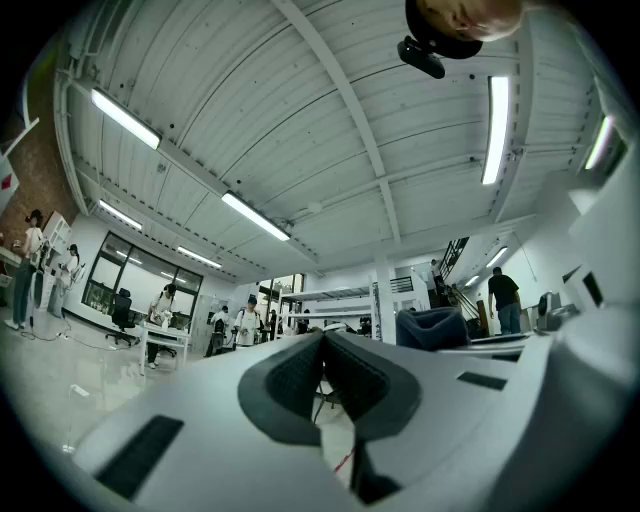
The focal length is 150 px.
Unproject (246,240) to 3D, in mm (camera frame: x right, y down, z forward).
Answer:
(-1635, -418, 3154)

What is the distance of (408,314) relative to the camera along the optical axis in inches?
5.55

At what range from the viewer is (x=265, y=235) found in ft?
9.76

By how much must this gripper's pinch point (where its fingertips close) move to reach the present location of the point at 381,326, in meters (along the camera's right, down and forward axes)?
(1.030, 1.085, 2.215)

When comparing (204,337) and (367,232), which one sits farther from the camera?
(204,337)

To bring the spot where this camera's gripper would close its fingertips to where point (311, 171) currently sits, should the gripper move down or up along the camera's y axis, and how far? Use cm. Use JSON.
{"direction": "up", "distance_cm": 113.2}

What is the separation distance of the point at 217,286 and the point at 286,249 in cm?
325.3

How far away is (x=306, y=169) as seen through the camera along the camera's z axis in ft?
5.50

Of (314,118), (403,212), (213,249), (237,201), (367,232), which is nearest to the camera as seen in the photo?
(314,118)

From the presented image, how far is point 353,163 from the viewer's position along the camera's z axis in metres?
1.57

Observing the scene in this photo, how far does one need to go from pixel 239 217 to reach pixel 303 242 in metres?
1.35

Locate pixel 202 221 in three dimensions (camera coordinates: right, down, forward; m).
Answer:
(-2.359, -0.761, 2.543)

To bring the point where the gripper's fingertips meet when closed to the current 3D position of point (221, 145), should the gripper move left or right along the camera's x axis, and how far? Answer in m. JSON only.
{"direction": "left", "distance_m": 1.149}

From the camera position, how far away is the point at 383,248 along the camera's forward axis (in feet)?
9.56

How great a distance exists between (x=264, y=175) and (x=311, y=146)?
71.9cm

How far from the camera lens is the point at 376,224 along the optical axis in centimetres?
253.4

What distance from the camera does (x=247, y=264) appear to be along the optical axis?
418.2 centimetres

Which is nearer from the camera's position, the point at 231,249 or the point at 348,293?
the point at 348,293

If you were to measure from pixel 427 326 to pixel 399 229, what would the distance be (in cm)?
291.3

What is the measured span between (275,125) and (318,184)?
0.88m

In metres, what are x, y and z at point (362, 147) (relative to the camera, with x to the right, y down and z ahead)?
(0.460, -1.213, 1.385)

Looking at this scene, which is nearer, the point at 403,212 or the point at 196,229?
the point at 403,212

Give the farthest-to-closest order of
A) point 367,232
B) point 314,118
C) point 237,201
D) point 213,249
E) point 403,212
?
point 213,249 → point 367,232 → point 403,212 → point 237,201 → point 314,118

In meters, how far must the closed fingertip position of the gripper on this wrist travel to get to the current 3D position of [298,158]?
1.90

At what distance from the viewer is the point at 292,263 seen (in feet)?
13.39

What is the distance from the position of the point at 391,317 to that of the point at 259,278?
13.148 feet

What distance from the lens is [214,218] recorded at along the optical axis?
8.146 feet
